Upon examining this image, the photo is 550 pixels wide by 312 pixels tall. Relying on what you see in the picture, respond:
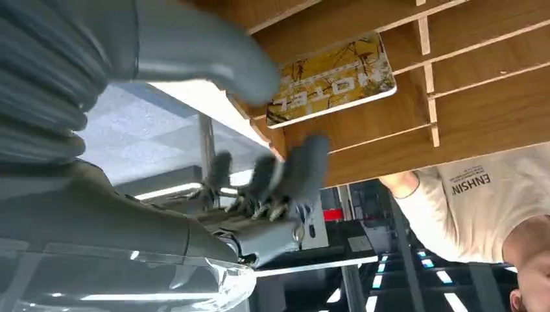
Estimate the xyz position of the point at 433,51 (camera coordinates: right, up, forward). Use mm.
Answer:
(71, 48, 125)

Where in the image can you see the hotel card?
(334,78)

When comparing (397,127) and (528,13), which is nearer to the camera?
(528,13)

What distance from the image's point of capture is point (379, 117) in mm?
179

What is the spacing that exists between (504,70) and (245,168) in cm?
330.9

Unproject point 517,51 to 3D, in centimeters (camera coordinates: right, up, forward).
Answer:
(11.8, 5.2, 13.5)

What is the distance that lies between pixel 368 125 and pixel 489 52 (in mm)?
70

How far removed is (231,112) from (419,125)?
280 millimetres

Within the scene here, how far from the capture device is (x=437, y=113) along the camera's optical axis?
0.191 meters

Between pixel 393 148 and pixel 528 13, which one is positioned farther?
pixel 393 148

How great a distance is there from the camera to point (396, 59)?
0.131m

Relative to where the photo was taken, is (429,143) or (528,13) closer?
(528,13)

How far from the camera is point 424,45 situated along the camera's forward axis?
0.124 meters

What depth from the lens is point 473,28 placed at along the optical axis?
0.394ft

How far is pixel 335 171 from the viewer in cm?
21.6

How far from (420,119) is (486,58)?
43mm

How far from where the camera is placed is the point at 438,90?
14.6cm

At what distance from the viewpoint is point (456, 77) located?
14.3 cm
